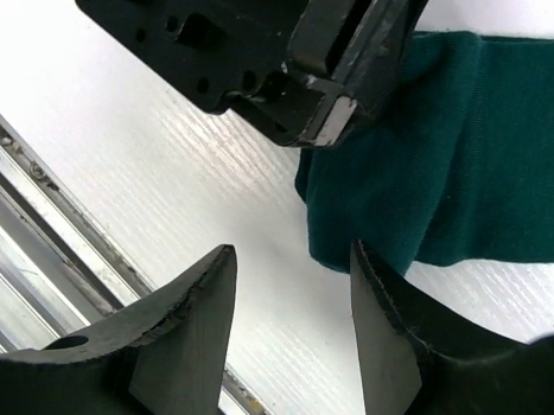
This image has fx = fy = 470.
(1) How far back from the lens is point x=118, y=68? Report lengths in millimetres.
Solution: Around 205 millimetres.
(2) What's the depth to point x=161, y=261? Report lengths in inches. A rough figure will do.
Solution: Around 9 inches.
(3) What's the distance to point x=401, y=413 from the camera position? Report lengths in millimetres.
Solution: Around 76 millimetres.
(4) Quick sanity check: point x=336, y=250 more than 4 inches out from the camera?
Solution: Yes.
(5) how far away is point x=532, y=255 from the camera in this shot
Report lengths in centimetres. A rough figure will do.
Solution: Around 17 centimetres.
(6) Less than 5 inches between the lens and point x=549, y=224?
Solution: No.
